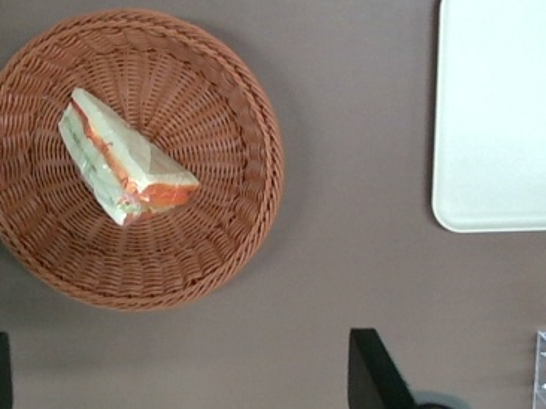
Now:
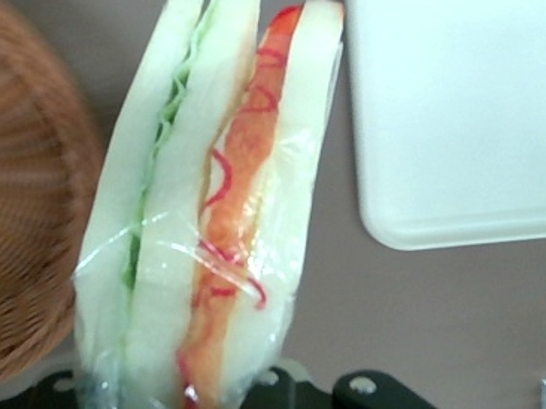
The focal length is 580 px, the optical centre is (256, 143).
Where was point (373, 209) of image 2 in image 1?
[439, 204]
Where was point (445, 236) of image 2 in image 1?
[482, 225]
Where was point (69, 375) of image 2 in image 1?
on the gripper
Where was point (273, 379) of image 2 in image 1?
on the gripper
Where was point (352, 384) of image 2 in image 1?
on the gripper
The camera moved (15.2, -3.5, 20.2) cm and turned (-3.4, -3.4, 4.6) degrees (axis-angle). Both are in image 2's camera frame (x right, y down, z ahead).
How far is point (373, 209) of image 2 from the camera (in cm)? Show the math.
Match in image 1: (439, 204)
Lens distortion: small
Corrected for the turn = (439, 204) rotated by (3.4, 3.4, -4.6) degrees = (480, 154)
Disparity in x = 480 - 373 = 107 px
Pixels from centre = 480 - 256 = 224 px
Depth = (focal length × move right - pixels from centre × move ahead) / disparity = (580 × 15.2 - 224 × 20.2) / 107 = (8816 - 4524.8) / 107 = 4291.2 / 107 = 40.1 cm
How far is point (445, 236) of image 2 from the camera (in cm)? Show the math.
Match in image 1: (482, 225)
Lens distortion: small
Corrected for the turn = (482, 225) rotated by (3.4, 3.4, -4.6) degrees = (526, 172)
Disparity in x = 526 - 445 = 81 px
Pixels from centre = 526 - 256 = 270 px
Depth = (focal length × move right - pixels from centre × move ahead) / disparity = (580 × 15.2 - 270 × 20.2) / 81 = (8816 - 5454) / 81 = 3362 / 81 = 41.5 cm
